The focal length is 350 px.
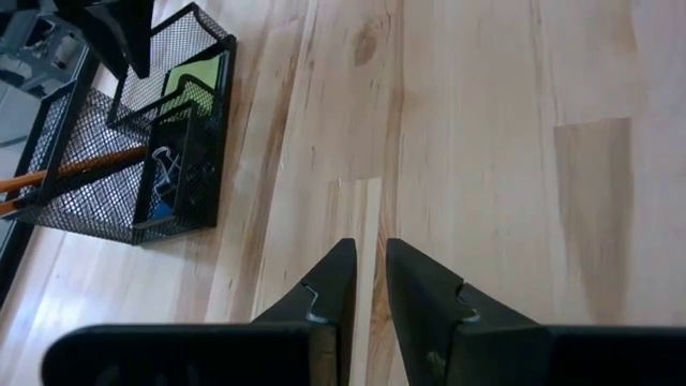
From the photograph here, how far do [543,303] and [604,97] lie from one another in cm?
11.0

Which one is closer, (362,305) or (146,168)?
(362,305)

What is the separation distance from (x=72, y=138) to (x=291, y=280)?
8.75 inches

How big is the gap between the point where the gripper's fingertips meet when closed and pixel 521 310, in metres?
0.10

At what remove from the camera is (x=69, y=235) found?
1.296ft

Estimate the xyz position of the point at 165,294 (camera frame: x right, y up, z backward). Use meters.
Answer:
(-0.148, -0.081, -0.284)

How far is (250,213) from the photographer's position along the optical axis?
26.9 centimetres

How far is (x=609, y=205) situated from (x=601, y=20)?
106mm

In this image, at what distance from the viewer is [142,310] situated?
0.956 feet

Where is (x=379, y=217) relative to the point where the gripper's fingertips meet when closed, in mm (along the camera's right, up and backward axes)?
(11, 6, -105)

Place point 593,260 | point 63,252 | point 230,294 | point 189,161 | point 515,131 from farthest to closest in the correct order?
point 63,252
point 189,161
point 230,294
point 515,131
point 593,260

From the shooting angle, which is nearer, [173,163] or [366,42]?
[366,42]

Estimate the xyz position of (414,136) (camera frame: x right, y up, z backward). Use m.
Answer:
(0.044, 0.038, -0.222)

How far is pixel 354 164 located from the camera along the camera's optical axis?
0.24 metres

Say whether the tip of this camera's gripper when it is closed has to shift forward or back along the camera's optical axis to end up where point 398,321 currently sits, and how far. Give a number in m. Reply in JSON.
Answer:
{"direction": "back", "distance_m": 0.019}

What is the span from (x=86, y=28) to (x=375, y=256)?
11.61 inches

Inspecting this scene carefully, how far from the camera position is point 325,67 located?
28.4cm

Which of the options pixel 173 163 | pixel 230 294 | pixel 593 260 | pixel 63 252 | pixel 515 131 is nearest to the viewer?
pixel 593 260

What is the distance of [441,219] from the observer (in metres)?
0.20

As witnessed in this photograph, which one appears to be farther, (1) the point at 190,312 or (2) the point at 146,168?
(2) the point at 146,168

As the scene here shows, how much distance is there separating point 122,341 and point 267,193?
237 mm

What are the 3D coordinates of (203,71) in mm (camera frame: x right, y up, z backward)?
(-145, 127, -351)

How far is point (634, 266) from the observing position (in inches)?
5.82

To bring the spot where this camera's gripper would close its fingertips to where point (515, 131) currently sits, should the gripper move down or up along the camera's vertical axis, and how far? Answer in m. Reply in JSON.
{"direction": "up", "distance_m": 0.055}

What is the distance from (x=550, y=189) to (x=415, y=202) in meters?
0.07

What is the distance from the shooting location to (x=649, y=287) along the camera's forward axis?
0.470 feet

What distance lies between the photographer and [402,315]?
8.7 cm
